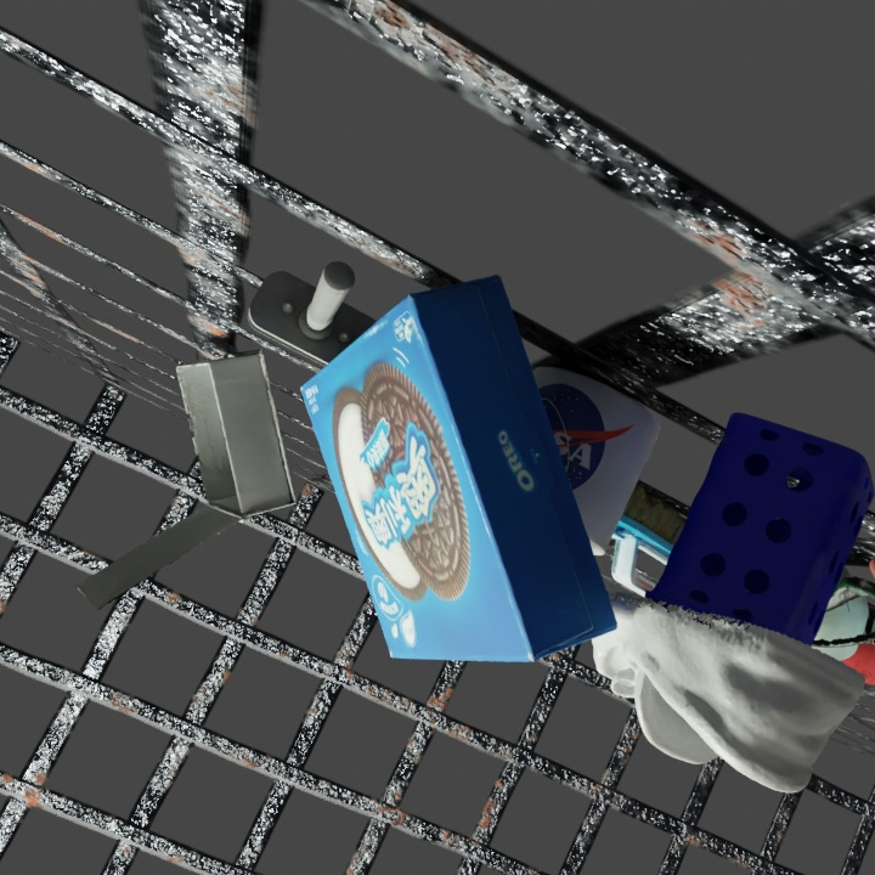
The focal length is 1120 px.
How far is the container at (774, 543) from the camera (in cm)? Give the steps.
Opposite edges: (808, 433), (733, 620)
True size across the view ≈ 11.1 cm
Apparent size = √((808 − 733)² + (620 − 433)²) = 201 px
Distance = focal length × true size ÷ apparent size = 1120 × 11.1 ÷ 201 = 61.9 cm
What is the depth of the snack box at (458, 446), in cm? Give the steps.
Opposite edges: (402, 299), (524, 662)
True size across the view ≈ 22.7 cm
Apparent size = √((524 − 402)² + (662 − 299)²) = 383 px
Distance = focal length × true size ÷ apparent size = 1120 × 22.7 ÷ 383 = 66.4 cm
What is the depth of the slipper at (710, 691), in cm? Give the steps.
Opposite edges: (591, 640), (842, 721)
True size across the view ≈ 13.6 cm
Apparent size = √((842 − 591)² + (721 − 640)²) = 264 px
Distance = focal length × true size ÷ apparent size = 1120 × 13.6 ÷ 264 = 57.7 cm
